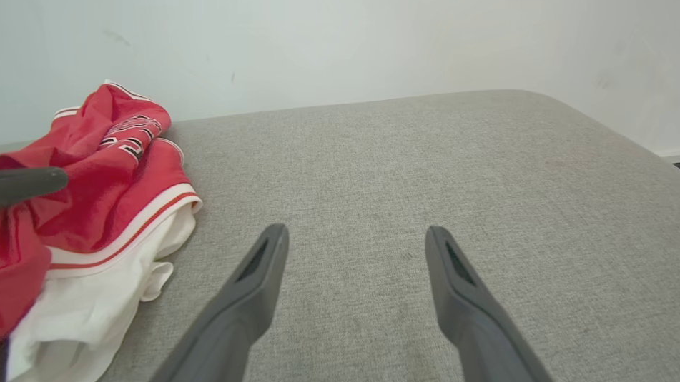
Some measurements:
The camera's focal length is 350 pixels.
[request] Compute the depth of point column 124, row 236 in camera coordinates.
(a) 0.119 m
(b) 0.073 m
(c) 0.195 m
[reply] (c)
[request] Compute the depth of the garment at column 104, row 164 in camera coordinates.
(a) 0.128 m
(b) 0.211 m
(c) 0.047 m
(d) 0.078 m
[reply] (b)
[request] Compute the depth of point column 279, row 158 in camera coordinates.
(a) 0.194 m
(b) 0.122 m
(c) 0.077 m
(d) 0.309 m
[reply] (d)
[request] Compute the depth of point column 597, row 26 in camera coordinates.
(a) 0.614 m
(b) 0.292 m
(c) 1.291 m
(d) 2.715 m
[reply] (a)
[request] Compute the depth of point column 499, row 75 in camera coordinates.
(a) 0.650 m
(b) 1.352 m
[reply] (a)
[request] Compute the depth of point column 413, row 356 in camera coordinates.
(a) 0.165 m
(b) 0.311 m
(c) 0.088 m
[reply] (a)
